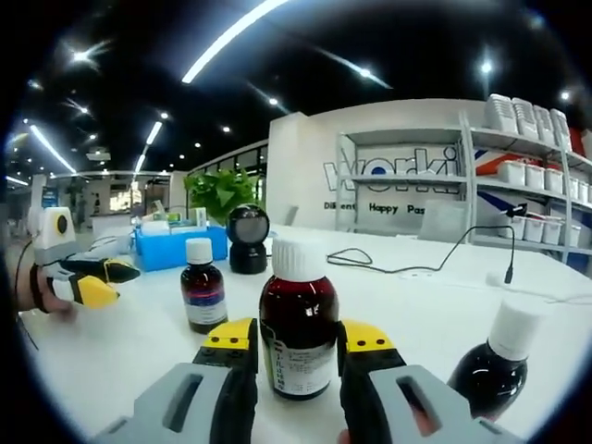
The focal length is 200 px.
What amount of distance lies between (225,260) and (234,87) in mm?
3101

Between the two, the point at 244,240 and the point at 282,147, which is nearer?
the point at 244,240

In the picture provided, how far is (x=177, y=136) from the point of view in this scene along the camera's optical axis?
3.769 metres

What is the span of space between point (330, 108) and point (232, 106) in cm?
177.1

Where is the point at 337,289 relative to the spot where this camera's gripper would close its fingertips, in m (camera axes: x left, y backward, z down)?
(-0.043, -0.181, 0.046)

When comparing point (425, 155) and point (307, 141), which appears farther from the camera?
point (307, 141)

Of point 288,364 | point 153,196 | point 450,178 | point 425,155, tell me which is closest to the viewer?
point 288,364

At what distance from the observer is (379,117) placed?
237.8cm

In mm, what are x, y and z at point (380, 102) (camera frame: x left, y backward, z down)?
(-1149, -2337, -1890)

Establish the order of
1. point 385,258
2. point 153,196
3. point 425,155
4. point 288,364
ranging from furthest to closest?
point 153,196, point 425,155, point 385,258, point 288,364

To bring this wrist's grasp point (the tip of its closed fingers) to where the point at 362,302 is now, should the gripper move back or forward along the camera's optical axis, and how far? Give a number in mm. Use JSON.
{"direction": "forward", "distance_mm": 132}

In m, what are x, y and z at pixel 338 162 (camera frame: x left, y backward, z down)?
(-0.409, -2.236, -0.788)

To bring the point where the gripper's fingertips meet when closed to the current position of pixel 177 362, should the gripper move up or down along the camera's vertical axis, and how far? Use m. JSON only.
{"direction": "down", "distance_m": 0.064}

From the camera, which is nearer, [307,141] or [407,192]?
[407,192]

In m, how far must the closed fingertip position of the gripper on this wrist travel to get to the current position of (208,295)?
0.114

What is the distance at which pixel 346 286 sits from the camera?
32.5 centimetres

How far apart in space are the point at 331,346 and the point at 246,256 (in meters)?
0.304

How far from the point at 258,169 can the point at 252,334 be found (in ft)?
15.393

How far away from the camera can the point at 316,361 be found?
8.7 cm

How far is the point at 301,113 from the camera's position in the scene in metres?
3.059

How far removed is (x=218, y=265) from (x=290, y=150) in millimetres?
3060

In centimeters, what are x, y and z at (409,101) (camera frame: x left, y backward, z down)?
(-150.7, -207.2, -181.7)

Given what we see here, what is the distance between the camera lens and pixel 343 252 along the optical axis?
565mm

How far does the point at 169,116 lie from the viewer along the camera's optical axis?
2780 mm

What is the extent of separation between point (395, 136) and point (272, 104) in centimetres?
219.2

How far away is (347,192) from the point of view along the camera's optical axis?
2742 mm

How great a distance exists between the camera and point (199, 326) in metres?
0.166
